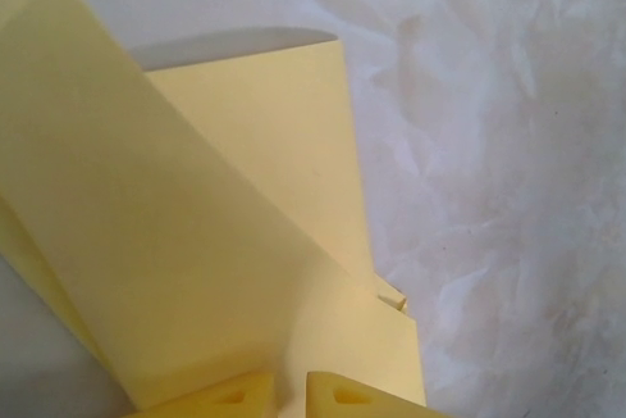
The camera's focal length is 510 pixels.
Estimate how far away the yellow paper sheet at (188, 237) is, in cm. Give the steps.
Real span ≈ 3.4 cm
Edges: (93, 336), (246, 179)
Apparent span = sqrt((246 - 93)^2 + (336 - 179)^2) = 219 px
Depth = focal length * real span / apparent span = 510 * 3.4 / 219 = 7.9 cm
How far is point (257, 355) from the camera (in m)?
0.091
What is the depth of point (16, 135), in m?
0.063
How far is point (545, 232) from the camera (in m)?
0.153
